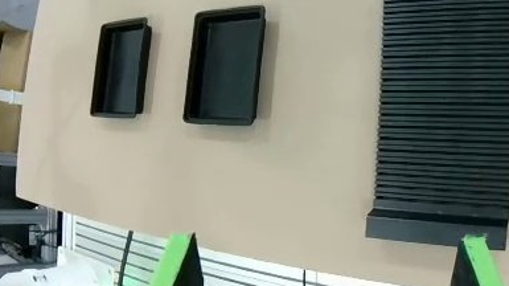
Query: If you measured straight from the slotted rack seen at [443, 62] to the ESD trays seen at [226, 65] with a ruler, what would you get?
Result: 14.2 in
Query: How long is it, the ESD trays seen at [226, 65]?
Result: 7.4 in
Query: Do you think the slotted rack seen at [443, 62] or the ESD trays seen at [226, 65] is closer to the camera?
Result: the slotted rack
